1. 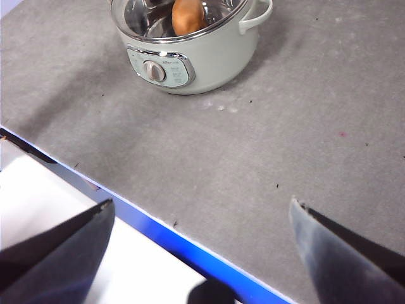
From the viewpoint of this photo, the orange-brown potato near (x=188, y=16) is 0.49 m away.
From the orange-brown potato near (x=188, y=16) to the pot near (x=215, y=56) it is 0.10 m.
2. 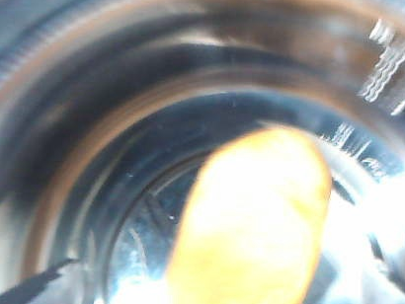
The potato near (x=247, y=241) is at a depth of 0.15 m.
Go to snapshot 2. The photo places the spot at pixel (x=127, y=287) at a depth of 0.20 m.
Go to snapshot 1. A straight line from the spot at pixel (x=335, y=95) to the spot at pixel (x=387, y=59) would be 0.12 m long.
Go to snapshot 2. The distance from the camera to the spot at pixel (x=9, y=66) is 0.16 m.
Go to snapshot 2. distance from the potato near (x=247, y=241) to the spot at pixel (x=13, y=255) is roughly 0.09 m
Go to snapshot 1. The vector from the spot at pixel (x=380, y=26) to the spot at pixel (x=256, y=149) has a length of 0.35 m.
